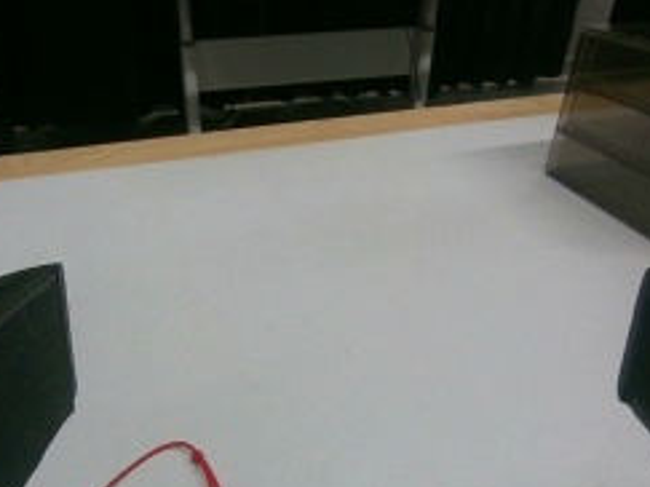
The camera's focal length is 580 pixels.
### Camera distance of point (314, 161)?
44.3cm.

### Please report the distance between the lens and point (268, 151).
45.7cm.

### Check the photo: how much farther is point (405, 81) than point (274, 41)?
56.5cm.

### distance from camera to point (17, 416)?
7.3cm.

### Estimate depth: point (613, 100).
37.2cm.

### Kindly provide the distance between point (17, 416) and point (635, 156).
37.8cm.

